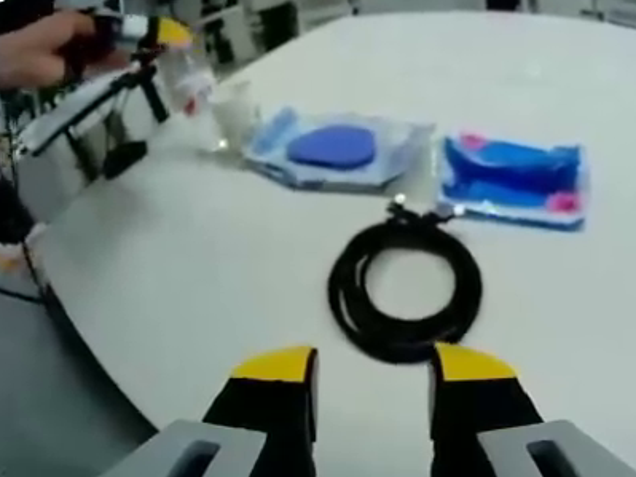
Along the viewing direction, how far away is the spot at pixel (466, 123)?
34.9 cm
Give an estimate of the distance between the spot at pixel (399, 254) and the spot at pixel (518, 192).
11.8 cm
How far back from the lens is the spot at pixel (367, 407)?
17.9 cm
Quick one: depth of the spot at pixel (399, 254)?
25.0 cm
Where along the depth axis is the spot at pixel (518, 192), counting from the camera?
24.7 cm
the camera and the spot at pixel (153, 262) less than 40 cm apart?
Yes
